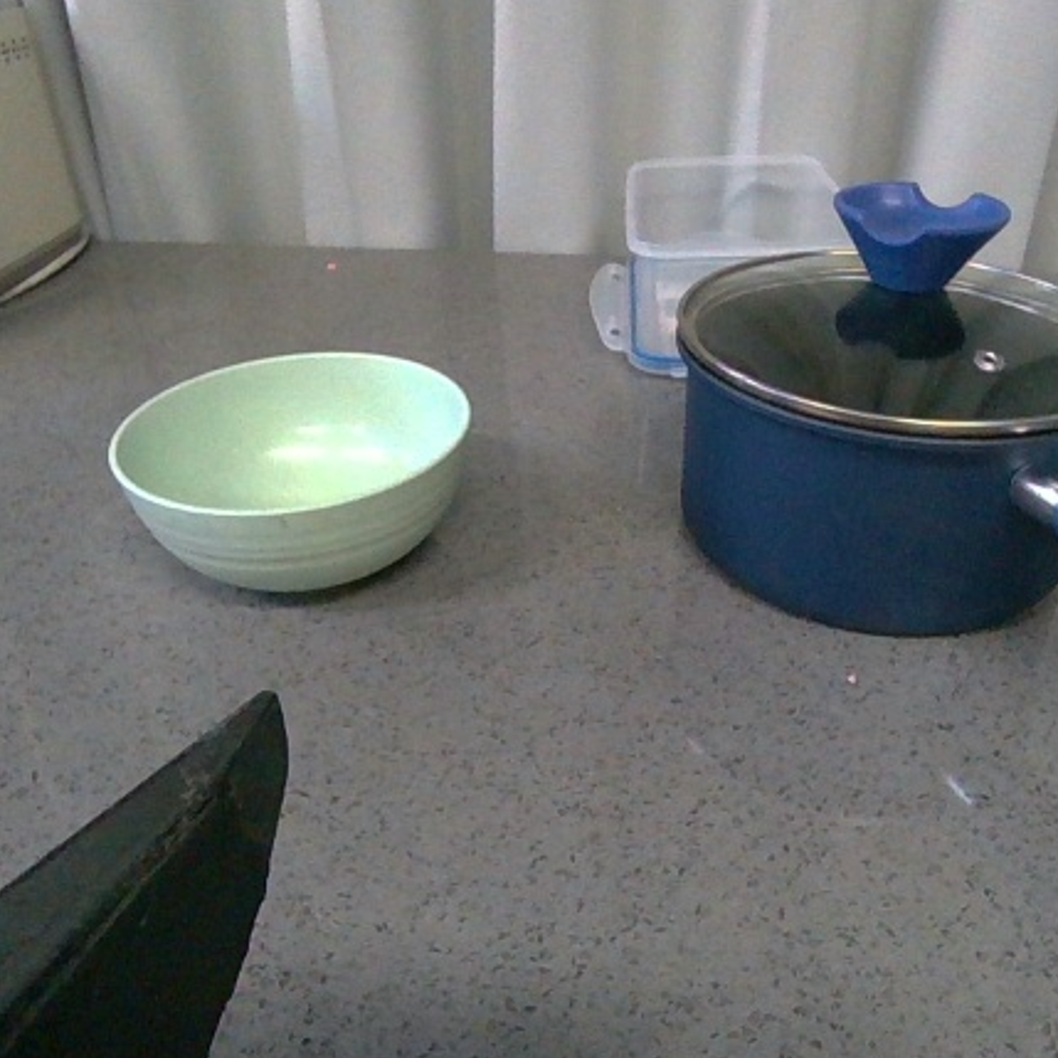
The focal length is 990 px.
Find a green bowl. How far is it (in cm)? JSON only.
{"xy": [284, 474], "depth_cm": 42.9}
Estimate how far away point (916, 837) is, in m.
0.275
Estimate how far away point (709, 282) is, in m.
0.403
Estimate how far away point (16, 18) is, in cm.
65.1
